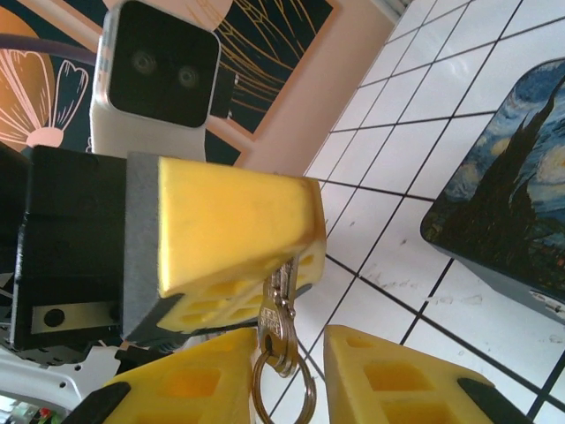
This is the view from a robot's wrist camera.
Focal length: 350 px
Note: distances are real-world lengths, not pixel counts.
[request] I'm wondering how far point [393, 309] is from point [312, 236].
[reply] 259 millimetres
[request] I'm wondering how far the key at [279, 318] is from point [455, 236].
[reply] 142 millimetres
[request] I'm wondering how far point [356, 234] is from point [41, 262].
[reply] 347 millimetres
